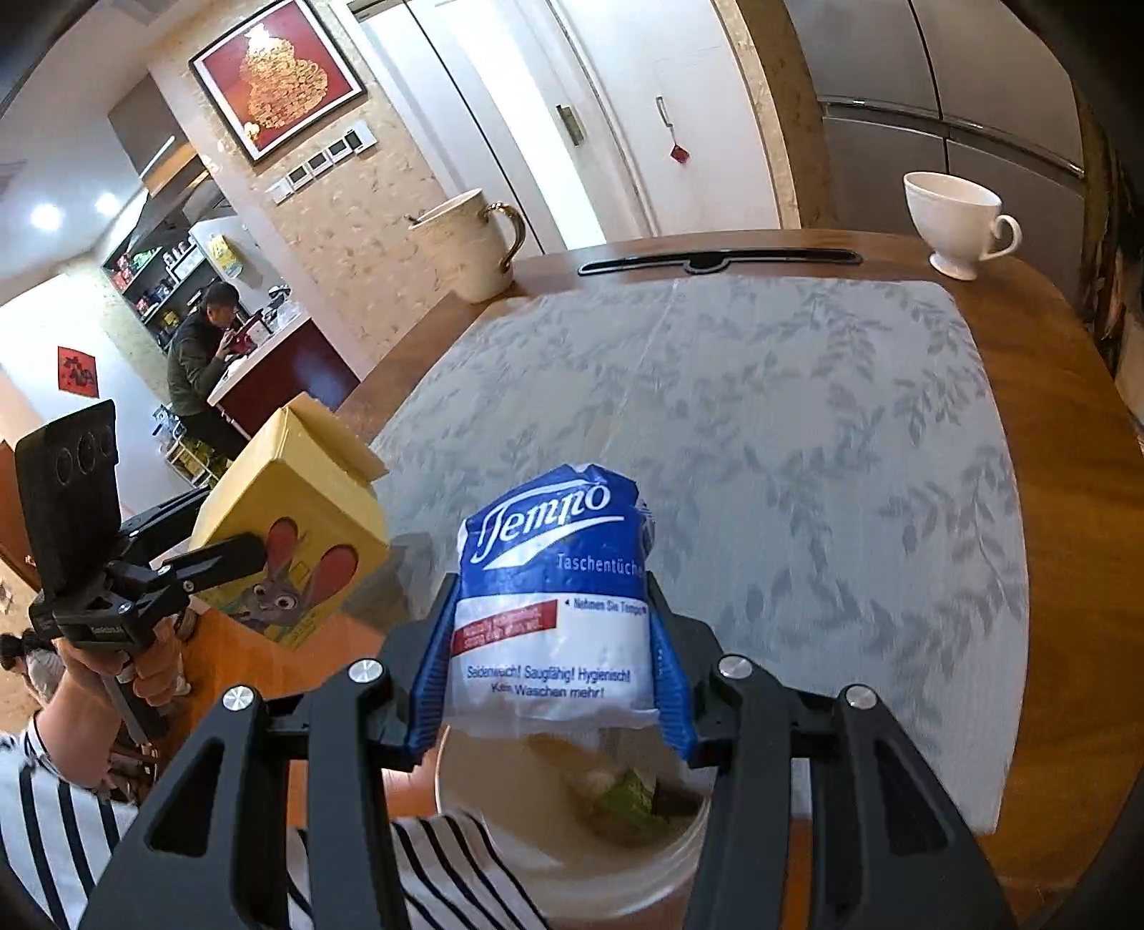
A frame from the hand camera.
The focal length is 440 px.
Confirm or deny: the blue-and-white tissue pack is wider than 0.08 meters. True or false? False.
